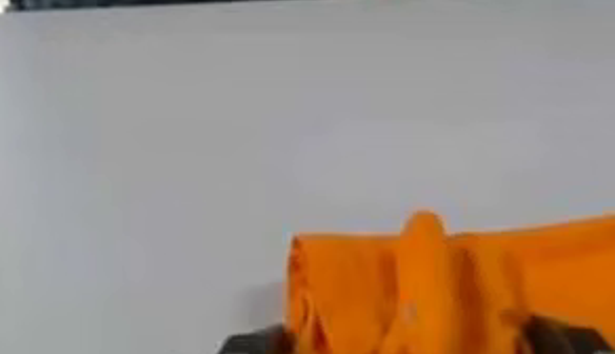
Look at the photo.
Estimate depth: the spot at [588, 119]. Give it in cm. Leave out the unit. 36.8
Work out how far the spot at [83, 45] is from the spot at [527, 83]. Give it in cm. Leave out the unit. 30.3
Camera-wise, the spot at [199, 329] or the spot at [83, 45], which is closer? spot at [199, 329]
Is the spot at [323, 300] at less than 40cm from the camera? Yes or no? Yes.
How long would a straight line from the spot at [601, 24] to the spot at [199, 329] be? Give it in cm. Leave out the unit. 36.9
